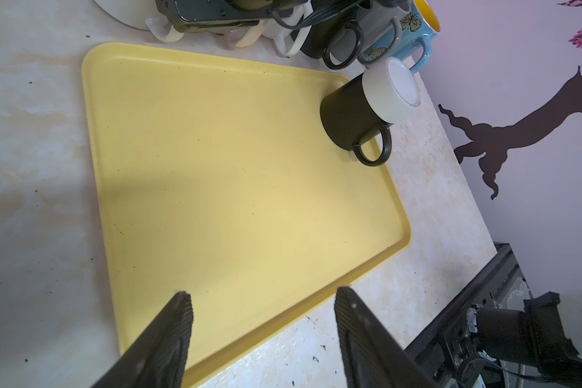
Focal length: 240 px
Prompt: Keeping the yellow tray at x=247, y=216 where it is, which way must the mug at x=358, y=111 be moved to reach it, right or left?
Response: Left.

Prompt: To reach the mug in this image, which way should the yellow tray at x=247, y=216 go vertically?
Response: Up.

